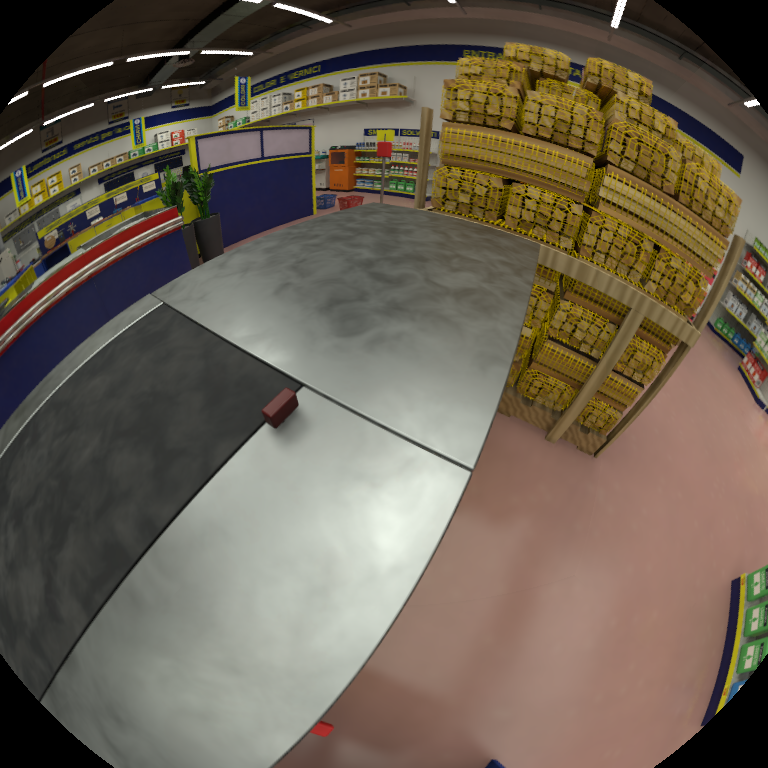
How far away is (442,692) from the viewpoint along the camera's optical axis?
1.668 feet

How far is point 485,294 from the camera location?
15.11 inches

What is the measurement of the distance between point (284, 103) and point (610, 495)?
32.463ft

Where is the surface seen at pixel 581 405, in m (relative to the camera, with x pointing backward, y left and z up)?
(-1.016, -0.855, -0.093)

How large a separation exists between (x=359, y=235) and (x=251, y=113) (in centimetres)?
1015.7

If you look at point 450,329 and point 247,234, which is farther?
point 247,234

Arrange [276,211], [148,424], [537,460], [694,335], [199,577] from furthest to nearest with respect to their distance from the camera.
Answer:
1. [276,211]
2. [537,460]
3. [694,335]
4. [148,424]
5. [199,577]

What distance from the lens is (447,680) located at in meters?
0.542

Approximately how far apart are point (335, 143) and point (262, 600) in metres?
8.613

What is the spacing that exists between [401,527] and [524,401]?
127.3 cm

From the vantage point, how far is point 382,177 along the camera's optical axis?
3589 mm

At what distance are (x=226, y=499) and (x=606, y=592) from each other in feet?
4.631

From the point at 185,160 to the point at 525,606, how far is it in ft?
44.541

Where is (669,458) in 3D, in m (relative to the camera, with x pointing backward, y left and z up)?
(-1.121, -1.863, -0.486)

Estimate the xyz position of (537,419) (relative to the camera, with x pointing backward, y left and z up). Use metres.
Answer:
(-1.240, -0.753, -0.174)

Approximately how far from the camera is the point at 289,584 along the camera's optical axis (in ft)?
0.433

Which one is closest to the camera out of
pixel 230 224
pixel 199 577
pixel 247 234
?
pixel 199 577

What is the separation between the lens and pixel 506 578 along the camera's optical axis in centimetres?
80.2

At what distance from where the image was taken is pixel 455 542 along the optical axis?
0.911 metres

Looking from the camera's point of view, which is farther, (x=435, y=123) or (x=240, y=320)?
(x=435, y=123)

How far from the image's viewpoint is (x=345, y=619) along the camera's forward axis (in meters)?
0.120

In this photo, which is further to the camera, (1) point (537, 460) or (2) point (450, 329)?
(1) point (537, 460)

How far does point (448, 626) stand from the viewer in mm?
689
